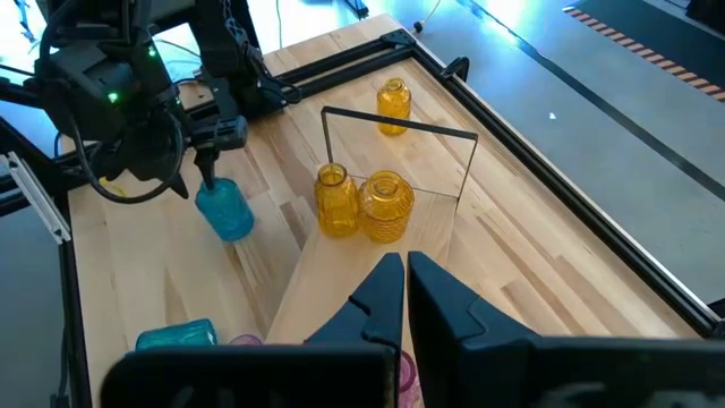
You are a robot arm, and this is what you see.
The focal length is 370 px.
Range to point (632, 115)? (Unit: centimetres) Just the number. 187.4
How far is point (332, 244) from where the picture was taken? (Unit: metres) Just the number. 0.522
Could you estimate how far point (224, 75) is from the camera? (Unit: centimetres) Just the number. 64.1
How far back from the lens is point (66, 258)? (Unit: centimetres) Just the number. 57.4
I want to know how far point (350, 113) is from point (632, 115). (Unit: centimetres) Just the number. 199.3
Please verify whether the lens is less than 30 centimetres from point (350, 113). No.
